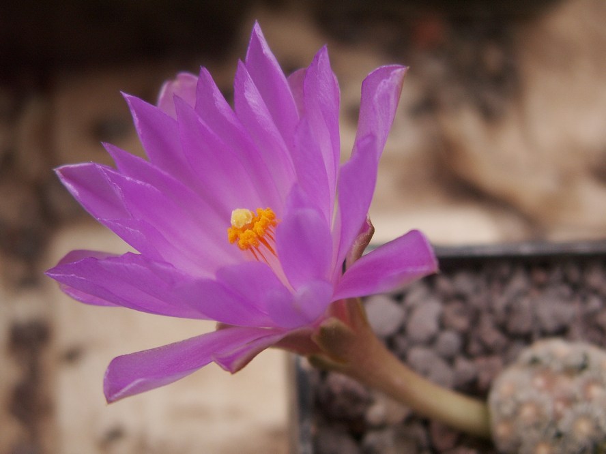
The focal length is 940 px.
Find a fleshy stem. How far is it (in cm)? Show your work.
Position in the image: (390, 371)
Edge pixels: (320, 325), (489, 435)
Apparent size = √((489 − 320)² + (435 − 325)²) = 202 px
Physical size ≈ 2.1 cm
Distance = focal length × physical size / apparent size = 940 × 2.1 / 202 = 9.8 cm
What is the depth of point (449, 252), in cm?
12.5
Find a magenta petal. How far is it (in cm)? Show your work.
Position in the image: (172, 360)
Edge pixels: (103, 386), (275, 332)
Apparent size = √((275 − 103)² + (386 − 332)²) = 180 px
Physical size ≈ 1.6 cm
Distance = focal length × physical size / apparent size = 940 × 1.6 / 180 = 8.4 cm
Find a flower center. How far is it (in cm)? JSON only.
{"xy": [253, 230], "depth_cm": 9.0}
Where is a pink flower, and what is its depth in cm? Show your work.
Position in the image: (238, 215)
Edge pixels: (104, 382), (405, 71)
Apparent size = √((405 − 104)² + (382 − 71)²) = 433 px
Physical size ≈ 3.9 cm
Distance = focal length × physical size / apparent size = 940 × 3.9 / 433 = 8.5 cm
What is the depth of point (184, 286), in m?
0.077
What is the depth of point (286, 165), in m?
0.089
